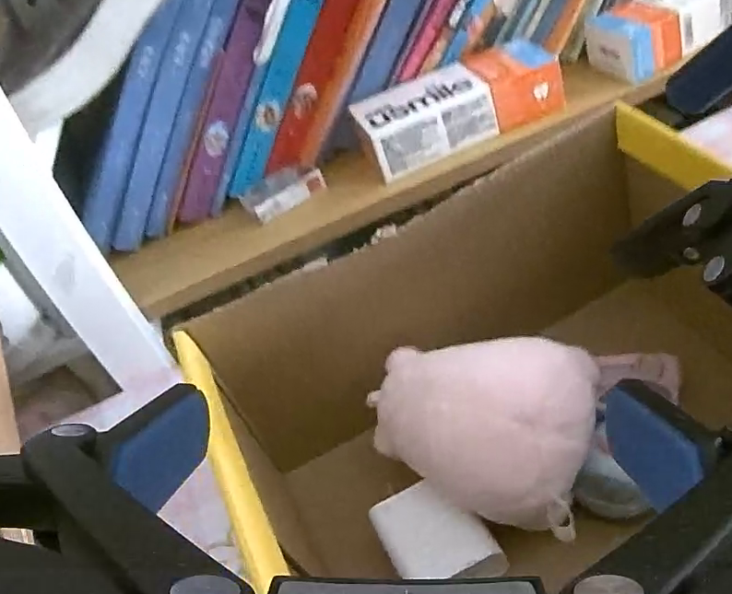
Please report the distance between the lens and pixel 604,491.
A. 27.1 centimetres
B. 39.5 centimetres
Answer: A. 27.1 centimetres
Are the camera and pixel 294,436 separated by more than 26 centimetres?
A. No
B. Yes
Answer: B. Yes
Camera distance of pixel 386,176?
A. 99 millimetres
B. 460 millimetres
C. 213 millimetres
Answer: B. 460 millimetres
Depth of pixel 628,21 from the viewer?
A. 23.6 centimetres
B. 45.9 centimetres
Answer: B. 45.9 centimetres
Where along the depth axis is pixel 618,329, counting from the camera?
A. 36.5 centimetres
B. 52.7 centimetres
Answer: A. 36.5 centimetres
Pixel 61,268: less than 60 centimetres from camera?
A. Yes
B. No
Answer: A. Yes
